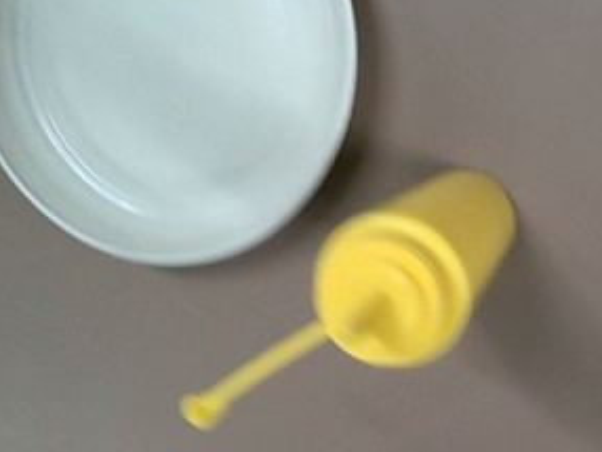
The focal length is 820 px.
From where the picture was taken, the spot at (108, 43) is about 42 cm away.
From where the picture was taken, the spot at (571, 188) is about 35 cm away.
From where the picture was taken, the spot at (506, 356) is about 38 cm away.
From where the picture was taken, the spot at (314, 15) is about 38 cm away.
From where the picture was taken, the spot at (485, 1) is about 35 cm away.
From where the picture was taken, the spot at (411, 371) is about 40 cm away.
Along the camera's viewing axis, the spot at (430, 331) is 23 cm out.
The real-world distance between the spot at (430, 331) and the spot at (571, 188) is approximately 15 cm.
